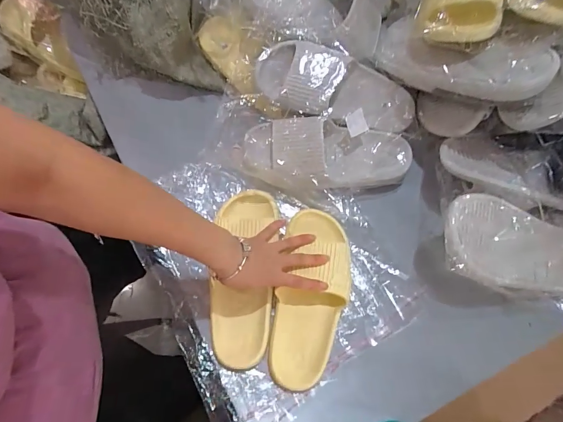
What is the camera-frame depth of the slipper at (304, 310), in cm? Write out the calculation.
Edge pixels: (326, 213), (292, 391)
Physical span parallel to the image plane ≈ 26.2 cm
Span in pixels = √((326 − 292)² + (391 − 213)²) = 181 px
Focal length ≈ 340 px
Distance = focal length × physical span / span in pixels = 340 × 26.2 / 181 = 49.2 cm
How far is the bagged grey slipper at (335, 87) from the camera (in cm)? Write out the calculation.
Edge pixels: (255, 65), (415, 106)
Physical span parallel to the image plane ≈ 25.0 cm
Span in pixels = √((415 − 255)² + (106 − 65)²) = 165 px
Distance = focal length × physical span / span in pixels = 340 × 25.0 / 165 = 51.5 cm
